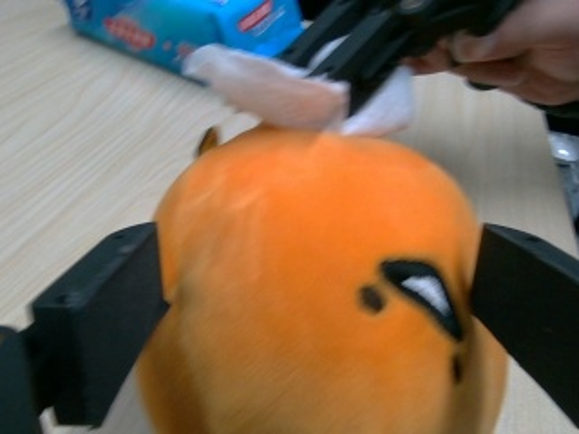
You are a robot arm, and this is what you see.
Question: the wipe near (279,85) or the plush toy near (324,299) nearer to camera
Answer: That's the plush toy.

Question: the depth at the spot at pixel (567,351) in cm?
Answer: It's roughly 6.9 cm from the lens.

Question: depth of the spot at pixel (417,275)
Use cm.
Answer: Depth: 8.8 cm.

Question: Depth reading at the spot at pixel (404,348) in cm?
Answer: Close to 9.4 cm.

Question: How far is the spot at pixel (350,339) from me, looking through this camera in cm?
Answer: Depth: 9.2 cm.

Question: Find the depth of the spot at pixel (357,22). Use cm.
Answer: 15.2 cm, roughly.

